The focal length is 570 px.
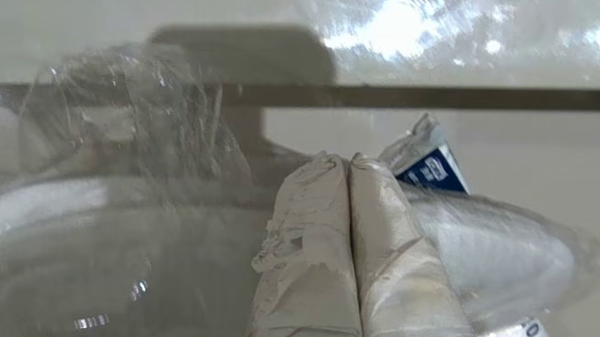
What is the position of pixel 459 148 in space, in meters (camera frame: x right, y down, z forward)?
(0.097, -0.012, 0.347)

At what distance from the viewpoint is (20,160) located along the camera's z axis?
347mm

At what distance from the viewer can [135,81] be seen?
0.334 meters

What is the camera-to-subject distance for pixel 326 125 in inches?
13.47

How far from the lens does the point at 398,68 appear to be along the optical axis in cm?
33.6

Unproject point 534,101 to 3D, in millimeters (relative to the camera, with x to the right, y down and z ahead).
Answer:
(140, -40, 342)

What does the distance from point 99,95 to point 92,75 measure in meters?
0.012

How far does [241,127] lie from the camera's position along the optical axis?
342 millimetres

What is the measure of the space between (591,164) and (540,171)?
0.032 m

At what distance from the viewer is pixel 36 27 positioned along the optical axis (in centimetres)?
33.3

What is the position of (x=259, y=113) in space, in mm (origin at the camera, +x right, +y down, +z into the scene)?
(-25, -32, 341)

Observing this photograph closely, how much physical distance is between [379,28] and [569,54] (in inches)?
4.46

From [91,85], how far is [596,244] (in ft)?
1.084

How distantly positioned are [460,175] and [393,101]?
0.061 meters

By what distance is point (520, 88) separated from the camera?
13.38 inches

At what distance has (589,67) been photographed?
336mm

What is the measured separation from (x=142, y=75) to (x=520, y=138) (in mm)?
230

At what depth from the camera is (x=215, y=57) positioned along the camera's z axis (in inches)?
13.18
